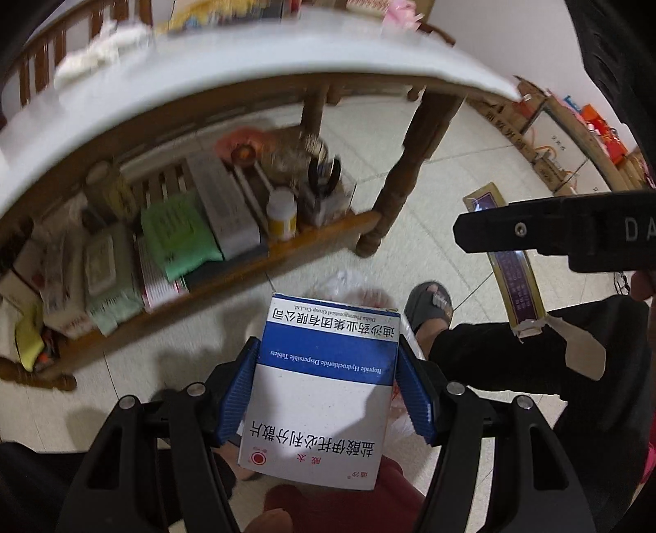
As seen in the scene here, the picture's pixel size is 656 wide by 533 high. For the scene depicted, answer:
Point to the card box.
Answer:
(517, 271)

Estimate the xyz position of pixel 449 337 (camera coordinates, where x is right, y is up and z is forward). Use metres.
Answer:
(0.230, -0.115, 0.419)

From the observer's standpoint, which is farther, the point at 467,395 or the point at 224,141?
the point at 224,141

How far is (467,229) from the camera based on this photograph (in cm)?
9.7

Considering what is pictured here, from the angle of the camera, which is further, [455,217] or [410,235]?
[455,217]

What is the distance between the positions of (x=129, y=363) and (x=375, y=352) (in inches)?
24.52

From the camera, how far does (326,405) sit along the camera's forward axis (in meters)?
0.09

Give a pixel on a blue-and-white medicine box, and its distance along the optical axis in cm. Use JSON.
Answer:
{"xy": [324, 381], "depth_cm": 9.6}

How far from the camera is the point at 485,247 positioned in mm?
91

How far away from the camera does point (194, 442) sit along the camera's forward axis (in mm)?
49

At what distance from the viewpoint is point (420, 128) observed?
311 mm

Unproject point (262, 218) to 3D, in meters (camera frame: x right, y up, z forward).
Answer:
(-0.120, 0.108, 0.456)

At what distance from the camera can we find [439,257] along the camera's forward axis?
0.70 meters

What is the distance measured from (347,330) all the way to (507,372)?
0.38 m

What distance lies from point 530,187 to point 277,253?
5.119ft

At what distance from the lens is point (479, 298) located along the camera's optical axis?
2.186 feet

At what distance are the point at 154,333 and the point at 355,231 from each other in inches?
20.35

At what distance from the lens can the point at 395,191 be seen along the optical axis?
0.43m

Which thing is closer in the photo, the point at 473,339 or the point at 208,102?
the point at 208,102
